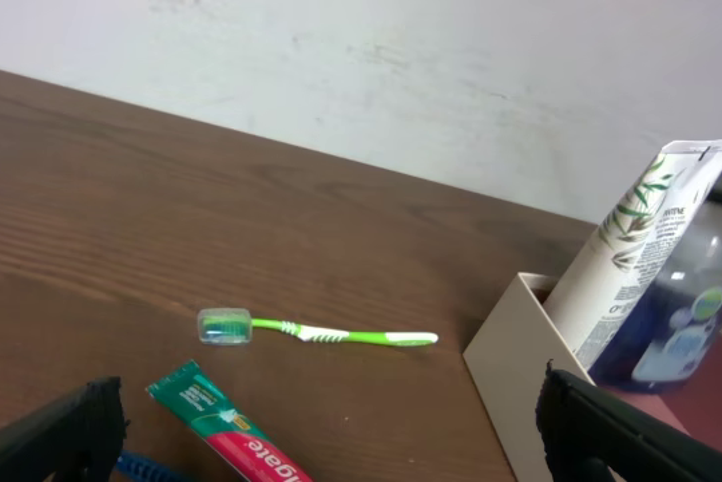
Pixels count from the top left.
To push the red-green toothpaste tube off the farther of the photo's left and right edges, which side of it do I poke, right or left?
Answer: left
If the camera had to face the red-green toothpaste tube squarely, which way would it rotate, left or right?
Answer: left
